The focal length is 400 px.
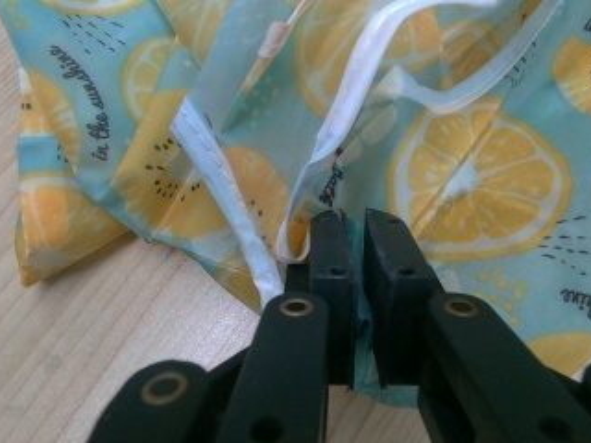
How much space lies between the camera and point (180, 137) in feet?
0.358

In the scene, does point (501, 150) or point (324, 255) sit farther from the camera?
point (501, 150)

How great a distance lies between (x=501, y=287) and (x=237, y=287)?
0.071 meters

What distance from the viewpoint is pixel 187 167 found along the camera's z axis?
0.369 feet

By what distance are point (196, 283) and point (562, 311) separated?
0.102 metres

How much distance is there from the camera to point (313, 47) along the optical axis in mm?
122

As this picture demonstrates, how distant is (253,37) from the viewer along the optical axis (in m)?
0.122

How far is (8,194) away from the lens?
0.463ft

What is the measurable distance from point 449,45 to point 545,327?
0.088 meters

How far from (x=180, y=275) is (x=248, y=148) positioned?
4.8 cm

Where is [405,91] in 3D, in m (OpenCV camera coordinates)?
(0.034, -0.040, 0.123)

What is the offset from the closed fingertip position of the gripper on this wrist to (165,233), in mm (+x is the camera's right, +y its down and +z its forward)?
(-53, -4, 7)

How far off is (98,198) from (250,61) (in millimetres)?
62

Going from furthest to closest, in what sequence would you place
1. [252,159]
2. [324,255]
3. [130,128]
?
[130,128] > [252,159] > [324,255]

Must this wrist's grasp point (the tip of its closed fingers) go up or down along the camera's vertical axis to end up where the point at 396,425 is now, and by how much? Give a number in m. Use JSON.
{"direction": "down", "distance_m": 0.050}

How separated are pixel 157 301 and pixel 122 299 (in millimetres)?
11

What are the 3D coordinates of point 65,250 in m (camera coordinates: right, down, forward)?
(-0.069, 0.009, 0.124)

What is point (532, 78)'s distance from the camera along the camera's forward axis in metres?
0.120

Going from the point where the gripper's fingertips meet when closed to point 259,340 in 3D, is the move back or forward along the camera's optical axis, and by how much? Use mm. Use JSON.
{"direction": "back", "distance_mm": 50}

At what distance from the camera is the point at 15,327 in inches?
5.05

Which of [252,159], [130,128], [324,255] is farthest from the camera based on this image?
[130,128]

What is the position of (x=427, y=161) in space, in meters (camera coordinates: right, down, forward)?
(0.038, -0.017, 0.115)

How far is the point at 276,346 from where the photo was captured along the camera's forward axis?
0.061m

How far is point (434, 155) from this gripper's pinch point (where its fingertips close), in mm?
37

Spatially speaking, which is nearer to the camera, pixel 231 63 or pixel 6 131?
pixel 231 63

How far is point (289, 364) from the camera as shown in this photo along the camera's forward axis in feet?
0.189

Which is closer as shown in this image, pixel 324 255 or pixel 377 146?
pixel 324 255
